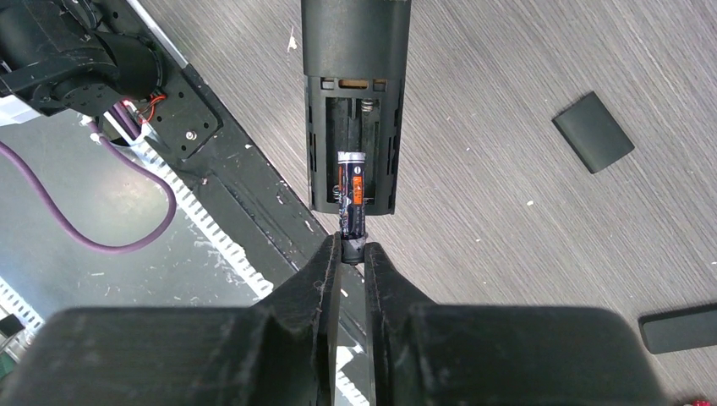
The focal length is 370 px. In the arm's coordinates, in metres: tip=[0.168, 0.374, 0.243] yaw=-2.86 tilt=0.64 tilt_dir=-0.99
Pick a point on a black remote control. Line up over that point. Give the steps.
Black remote control: pixel (351, 111)
Where the gripper would land: (406, 159)
Offset right in the image ~ -0.003 m
Offset up in the image ~ 0.053 m
Image right, in the arm's axes = (cos(yaw), sin(yaw)) = (cos(-2.86), sin(-2.86)) = (-0.961, -0.278)
Image up, in the arm's axes = (-sin(yaw), cos(yaw)) = (0.278, -0.961)
Move = offset right * image right + offset up * image up = -0.003 * (-0.961, -0.278) + 0.053 * (0.278, -0.961) = (0.018, -0.050) m
New position = tip + move = (0.168, 0.374) + (0.018, -0.050) = (0.186, 0.324) m
Length of the move = sqrt(0.018**2 + (-0.050)**2) = 0.053 m
Already lined up (within 0.02 m)? 0.053 >= 0.02, so no
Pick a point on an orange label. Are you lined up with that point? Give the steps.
Orange label: pixel (358, 185)
Where the gripper would land: (406, 159)
Offset right in the image ~ 0.002 m
Offset up in the image ~ 0.026 m, after correcting for the viewing angle (in raw pixels, the point is below the landing spot)
Image right, in the arm's axes = (cos(yaw), sin(yaw)) = (cos(-2.86), sin(-2.86)) = (-0.961, -0.278)
Image up, in the arm's axes = (-sin(yaw), cos(yaw)) = (0.278, -0.961)
Move = offset right * image right + offset up * image up = 0.002 * (-0.961, -0.278) + 0.026 * (0.278, -0.961) = (0.005, -0.026) m
New position = tip + move = (0.168, 0.374) + (0.005, -0.026) = (0.173, 0.348) m
Length of the move = sqrt(0.005**2 + (-0.026)**2) = 0.026 m
Lined up (within 0.02 m)? 0.026 >= 0.02, so no
